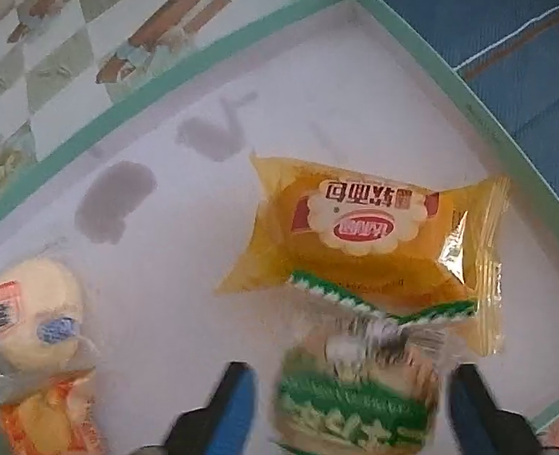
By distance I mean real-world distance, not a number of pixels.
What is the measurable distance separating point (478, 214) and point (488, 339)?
0.047 meters

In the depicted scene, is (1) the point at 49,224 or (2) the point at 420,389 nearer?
(2) the point at 420,389

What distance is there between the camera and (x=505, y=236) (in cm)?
17.9

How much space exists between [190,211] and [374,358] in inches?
5.38

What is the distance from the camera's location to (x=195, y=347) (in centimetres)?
20.1

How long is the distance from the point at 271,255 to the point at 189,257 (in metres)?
0.058

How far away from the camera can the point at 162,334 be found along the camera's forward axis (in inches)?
8.19

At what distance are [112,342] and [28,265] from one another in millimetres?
59

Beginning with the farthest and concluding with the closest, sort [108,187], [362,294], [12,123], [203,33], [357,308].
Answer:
[12,123]
[203,33]
[108,187]
[362,294]
[357,308]

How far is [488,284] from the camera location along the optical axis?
15.2 centimetres

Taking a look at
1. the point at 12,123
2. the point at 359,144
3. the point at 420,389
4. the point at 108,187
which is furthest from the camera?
the point at 12,123

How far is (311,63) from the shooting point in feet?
0.786

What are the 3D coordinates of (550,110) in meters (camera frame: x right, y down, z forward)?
(0.140, -0.064, 0.198)

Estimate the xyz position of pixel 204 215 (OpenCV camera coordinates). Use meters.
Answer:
(-0.038, -0.006, 0.223)

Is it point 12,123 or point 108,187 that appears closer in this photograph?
point 108,187

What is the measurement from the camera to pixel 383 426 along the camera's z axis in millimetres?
112

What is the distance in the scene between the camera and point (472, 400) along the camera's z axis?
0.088 metres

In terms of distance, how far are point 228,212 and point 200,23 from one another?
14.6cm

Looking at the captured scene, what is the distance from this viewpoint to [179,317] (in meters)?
0.208

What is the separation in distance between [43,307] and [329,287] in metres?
0.140

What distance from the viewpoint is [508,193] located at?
16.7 centimetres

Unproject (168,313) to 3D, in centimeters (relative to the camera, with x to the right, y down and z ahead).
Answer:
(-5.5, 4.1, 21.1)

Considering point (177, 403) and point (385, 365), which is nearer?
point (385, 365)
